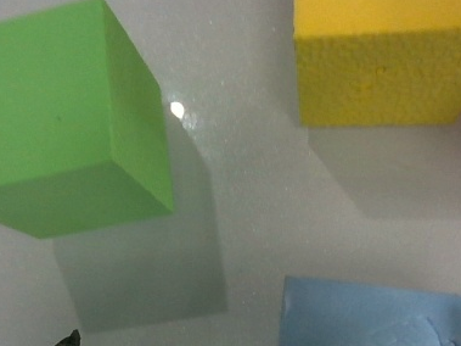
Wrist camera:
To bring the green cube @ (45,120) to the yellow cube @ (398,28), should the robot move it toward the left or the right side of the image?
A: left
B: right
B: right

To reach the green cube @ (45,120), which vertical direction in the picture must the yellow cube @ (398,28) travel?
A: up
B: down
B: down

